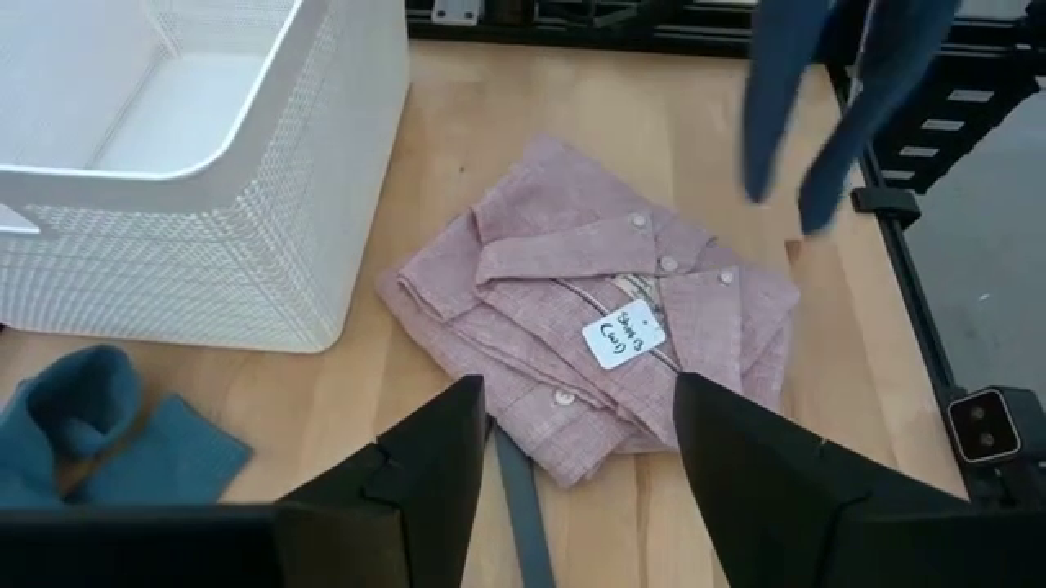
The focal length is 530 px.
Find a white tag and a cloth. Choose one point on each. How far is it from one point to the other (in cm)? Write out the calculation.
White tag: pixel (626, 334), depth ~ 36.7 cm
Cloth: pixel (496, 294), depth ~ 37.4 cm
Difference in the image plane ~ 9.5 cm
Depth difference = 37.4 - 36.7 = 0.7 cm
Distance = sqrt(difference in the image plane**2 + depth difference**2) = sqrt(9.5**2 + 0.7**2) = 9.5 cm
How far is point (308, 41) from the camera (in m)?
0.279
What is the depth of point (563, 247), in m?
0.393
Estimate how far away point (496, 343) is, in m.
0.364
